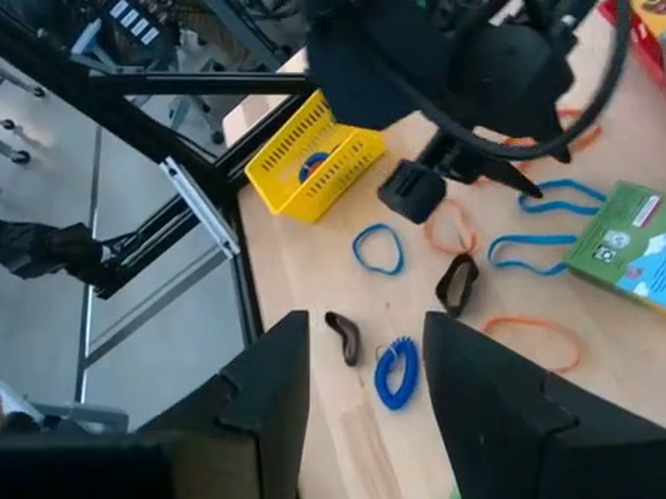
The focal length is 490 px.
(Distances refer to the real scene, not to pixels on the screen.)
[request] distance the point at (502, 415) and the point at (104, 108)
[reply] 60.1 centimetres.
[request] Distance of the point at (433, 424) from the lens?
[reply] 38.3 centimetres.
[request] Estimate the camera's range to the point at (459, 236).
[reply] 44.6 centimetres.
